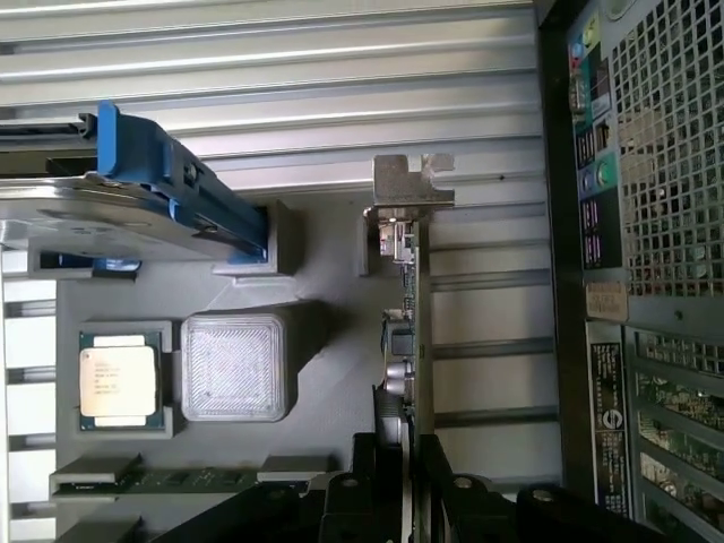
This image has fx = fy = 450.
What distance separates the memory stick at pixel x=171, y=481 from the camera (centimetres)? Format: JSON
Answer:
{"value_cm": 23}
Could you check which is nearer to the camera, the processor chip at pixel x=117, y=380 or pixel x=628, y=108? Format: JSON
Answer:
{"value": "pixel x=628, y=108"}
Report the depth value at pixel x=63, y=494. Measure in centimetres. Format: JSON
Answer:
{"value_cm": 22}
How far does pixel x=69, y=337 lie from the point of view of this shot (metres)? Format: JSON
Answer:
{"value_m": 0.25}
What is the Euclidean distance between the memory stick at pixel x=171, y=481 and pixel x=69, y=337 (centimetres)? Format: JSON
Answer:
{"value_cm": 10}
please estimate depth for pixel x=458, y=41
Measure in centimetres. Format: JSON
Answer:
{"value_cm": 26}
